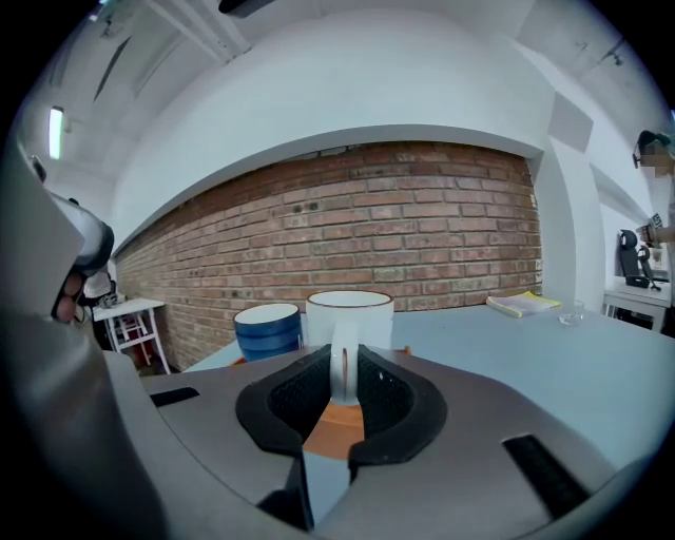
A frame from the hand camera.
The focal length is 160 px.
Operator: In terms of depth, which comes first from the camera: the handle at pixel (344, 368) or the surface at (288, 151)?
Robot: the handle at pixel (344, 368)
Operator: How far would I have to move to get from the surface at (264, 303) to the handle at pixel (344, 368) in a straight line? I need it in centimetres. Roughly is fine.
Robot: 68 centimeters
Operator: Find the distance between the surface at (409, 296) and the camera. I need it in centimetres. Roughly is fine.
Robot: 56 centimeters
